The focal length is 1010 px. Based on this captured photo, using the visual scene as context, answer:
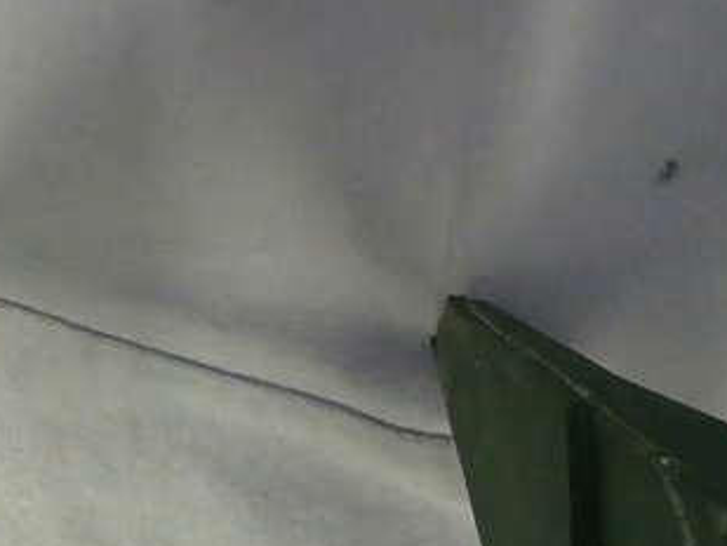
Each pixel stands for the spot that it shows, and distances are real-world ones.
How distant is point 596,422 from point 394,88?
5.4 cm

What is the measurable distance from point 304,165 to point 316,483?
0.185ft

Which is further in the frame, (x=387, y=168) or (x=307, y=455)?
(x=307, y=455)

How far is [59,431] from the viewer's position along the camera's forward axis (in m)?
0.169

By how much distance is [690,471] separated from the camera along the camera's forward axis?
3.46 inches

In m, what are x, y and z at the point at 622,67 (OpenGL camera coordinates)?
(0.032, 0.026, -0.133)

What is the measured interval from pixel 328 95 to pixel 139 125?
27 mm

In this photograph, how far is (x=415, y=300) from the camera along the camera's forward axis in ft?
0.500

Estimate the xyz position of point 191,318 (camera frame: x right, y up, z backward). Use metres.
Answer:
(-0.027, -0.007, -0.157)

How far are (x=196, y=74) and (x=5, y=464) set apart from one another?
8.3 centimetres

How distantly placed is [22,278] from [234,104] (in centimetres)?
4.7

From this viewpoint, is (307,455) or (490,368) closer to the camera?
(490,368)

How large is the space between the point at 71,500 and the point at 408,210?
0.081m

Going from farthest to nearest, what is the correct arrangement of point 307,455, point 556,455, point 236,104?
point 307,455 > point 236,104 > point 556,455

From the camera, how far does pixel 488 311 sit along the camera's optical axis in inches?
5.65

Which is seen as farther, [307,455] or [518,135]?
[307,455]

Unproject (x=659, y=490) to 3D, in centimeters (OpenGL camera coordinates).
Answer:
(2.4, -1.8, -9.0)

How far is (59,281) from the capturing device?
0.154m

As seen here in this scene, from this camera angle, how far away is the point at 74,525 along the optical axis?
0.582ft

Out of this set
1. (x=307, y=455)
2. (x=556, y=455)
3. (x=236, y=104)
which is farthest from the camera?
(x=307, y=455)

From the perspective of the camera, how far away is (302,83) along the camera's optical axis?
0.136 metres

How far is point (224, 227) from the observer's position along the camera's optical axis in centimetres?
14.7

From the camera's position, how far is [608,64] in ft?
0.437
